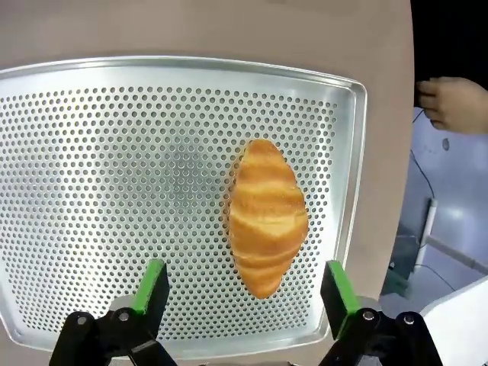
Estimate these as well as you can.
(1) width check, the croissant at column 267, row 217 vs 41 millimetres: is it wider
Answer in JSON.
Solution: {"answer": true}
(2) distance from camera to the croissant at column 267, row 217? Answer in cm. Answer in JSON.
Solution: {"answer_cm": 20.9}
